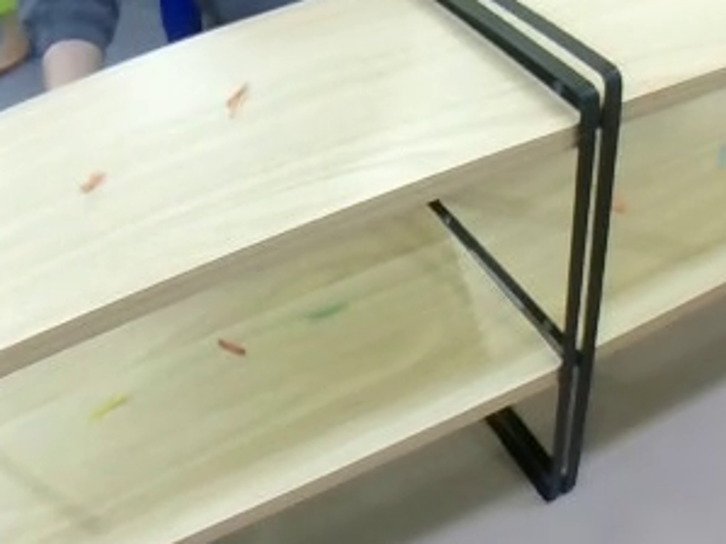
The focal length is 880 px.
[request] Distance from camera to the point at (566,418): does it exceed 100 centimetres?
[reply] No.
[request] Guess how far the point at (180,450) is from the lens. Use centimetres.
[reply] 51.6 centimetres.
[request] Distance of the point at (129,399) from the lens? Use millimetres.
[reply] It's 549 millimetres away.
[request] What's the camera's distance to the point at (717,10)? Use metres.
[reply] The depth is 0.480 metres.
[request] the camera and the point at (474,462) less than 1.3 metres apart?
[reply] Yes.
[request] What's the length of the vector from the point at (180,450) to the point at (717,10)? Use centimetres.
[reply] It's about 41.6 centimetres.
